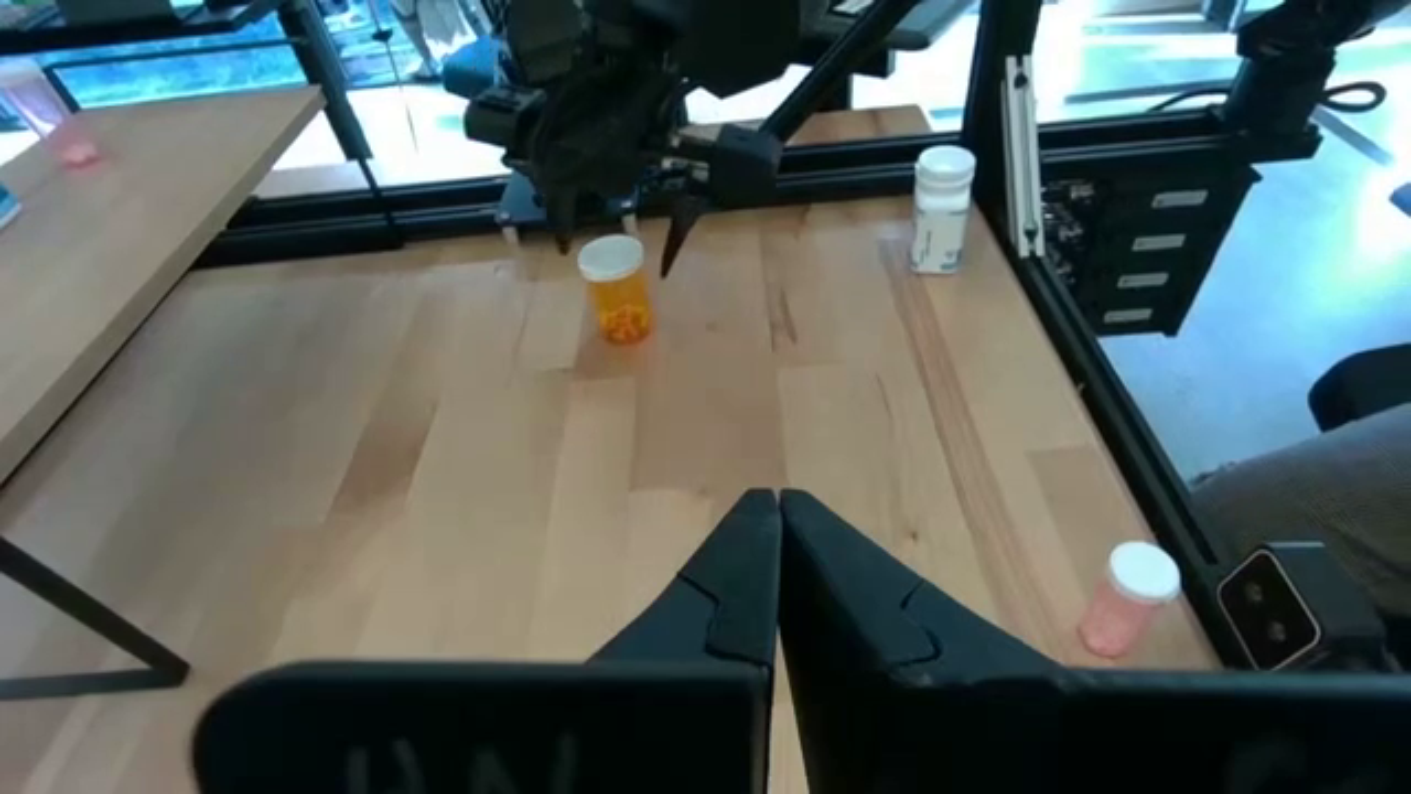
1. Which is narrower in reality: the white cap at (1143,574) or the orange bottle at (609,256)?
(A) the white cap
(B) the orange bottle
A
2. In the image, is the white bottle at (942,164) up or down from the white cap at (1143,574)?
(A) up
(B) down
A
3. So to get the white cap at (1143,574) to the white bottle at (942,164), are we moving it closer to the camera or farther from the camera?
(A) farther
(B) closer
A
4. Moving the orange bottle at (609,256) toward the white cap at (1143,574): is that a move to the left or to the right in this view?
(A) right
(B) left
A
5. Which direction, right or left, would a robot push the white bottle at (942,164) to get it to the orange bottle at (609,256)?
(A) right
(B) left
B
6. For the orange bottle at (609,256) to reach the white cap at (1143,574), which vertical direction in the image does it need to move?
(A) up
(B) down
B
